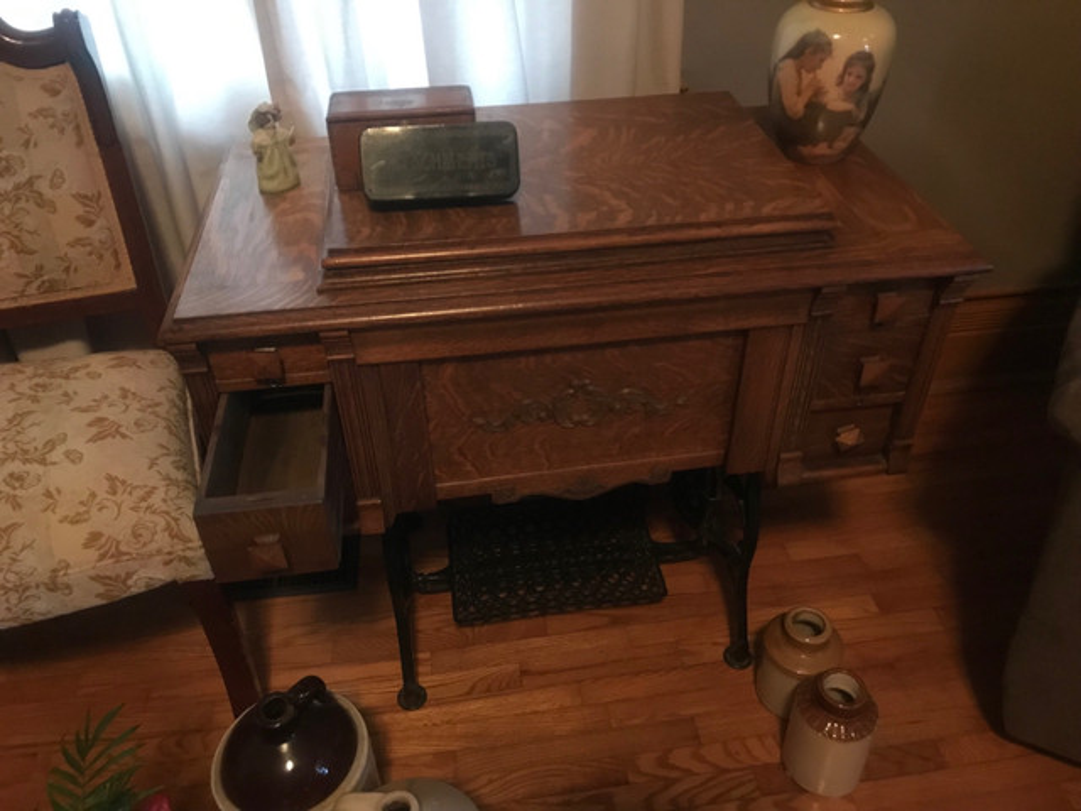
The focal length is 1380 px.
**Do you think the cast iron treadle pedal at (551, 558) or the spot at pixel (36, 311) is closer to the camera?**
the spot at pixel (36, 311)

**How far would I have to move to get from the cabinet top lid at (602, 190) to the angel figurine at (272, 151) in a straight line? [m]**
about 0.41 meters

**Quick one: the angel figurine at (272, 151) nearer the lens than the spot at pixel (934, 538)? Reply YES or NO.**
YES

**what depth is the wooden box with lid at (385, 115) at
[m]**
about 1.56 meters

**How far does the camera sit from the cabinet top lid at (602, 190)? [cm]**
about 159 centimeters

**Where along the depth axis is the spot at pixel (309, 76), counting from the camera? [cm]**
about 185 centimeters

